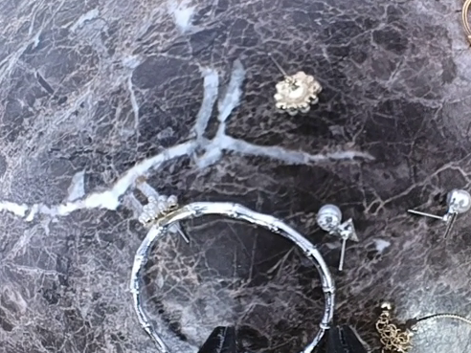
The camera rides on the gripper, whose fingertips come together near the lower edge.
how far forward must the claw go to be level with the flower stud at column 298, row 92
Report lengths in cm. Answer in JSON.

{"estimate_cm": 2.8}

